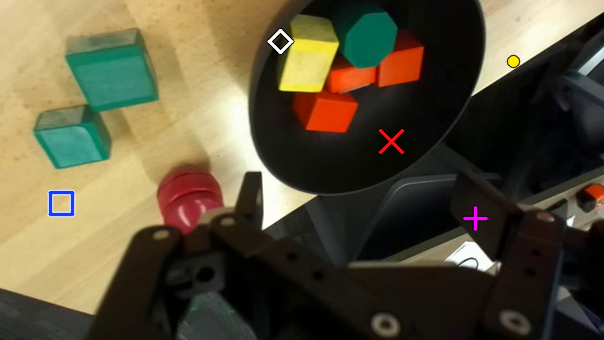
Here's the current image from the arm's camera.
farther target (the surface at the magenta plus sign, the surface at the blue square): The surface at the blue square.
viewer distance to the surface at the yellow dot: 348 millimetres.
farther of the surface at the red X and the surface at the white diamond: The surface at the red X.
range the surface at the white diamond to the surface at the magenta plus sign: 174 millimetres.
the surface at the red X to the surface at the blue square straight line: 276 millimetres.
